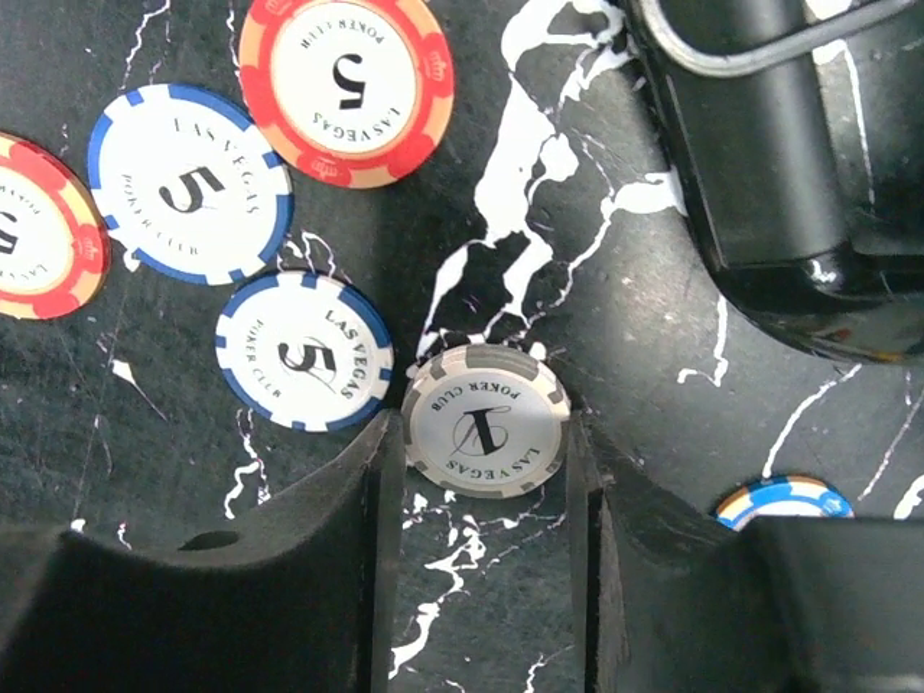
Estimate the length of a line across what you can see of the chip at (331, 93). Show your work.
True span: about 3.9 cm
Endpoints: (244, 93), (452, 93)
Span in the image = 452 - 244 = 208 px
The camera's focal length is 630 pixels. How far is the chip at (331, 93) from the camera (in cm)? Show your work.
Distance from the camera = focal length * true span / span in the image = 630 * 3.9 / 208 = 11.8 cm
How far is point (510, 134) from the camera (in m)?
0.12
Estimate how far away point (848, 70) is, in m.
0.12
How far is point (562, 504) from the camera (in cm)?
16.5
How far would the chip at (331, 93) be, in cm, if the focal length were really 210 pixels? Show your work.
Distance from the camera = focal length * true span / span in the image = 210 * 3.9 / 208 = 3.9 cm
